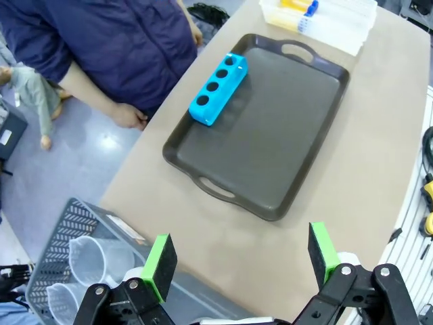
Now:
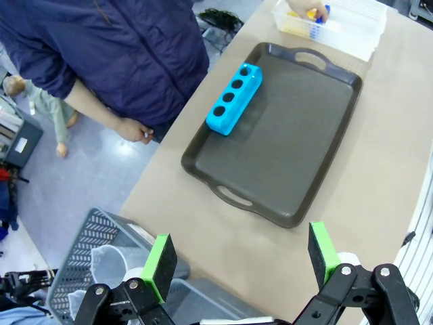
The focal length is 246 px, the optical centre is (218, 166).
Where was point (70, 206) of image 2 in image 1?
[52, 199]
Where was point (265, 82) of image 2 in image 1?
[250, 72]
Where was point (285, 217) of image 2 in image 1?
[268, 209]
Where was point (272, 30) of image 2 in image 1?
[259, 22]
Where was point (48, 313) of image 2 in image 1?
[29, 308]
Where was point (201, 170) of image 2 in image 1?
[183, 161]
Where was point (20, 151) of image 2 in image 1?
[4, 143]
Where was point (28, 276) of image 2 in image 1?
[9, 270]
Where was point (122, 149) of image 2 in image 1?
[105, 142]
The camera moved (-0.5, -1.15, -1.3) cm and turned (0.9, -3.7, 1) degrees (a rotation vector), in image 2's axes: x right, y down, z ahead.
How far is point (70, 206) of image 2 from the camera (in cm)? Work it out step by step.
In image 1: (52, 199)
Lens distortion: too large to triangulate
Estimated depth ~ 177.4 cm
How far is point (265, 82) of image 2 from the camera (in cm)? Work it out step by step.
In image 1: (250, 72)
Lens distortion: too large to triangulate
Estimated depth ~ 56.6 cm
